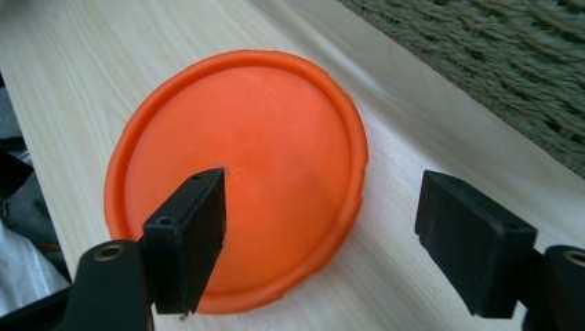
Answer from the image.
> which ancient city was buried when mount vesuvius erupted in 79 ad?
pompeii was buried, along with nearby towns like herculaneum.
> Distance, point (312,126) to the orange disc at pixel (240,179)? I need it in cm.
5.2 cm.
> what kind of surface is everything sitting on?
it's a pale surface with a light wood grain look.
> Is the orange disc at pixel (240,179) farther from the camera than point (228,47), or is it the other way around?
Point (228,47).
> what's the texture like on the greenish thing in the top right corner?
it has a woven, braided texture.
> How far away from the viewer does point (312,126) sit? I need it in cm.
16.8 cm.
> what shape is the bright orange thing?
it's round and flat, with a raised rim.
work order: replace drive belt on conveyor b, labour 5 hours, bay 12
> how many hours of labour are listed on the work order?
5 hours
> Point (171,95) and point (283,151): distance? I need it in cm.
8.5 cm.
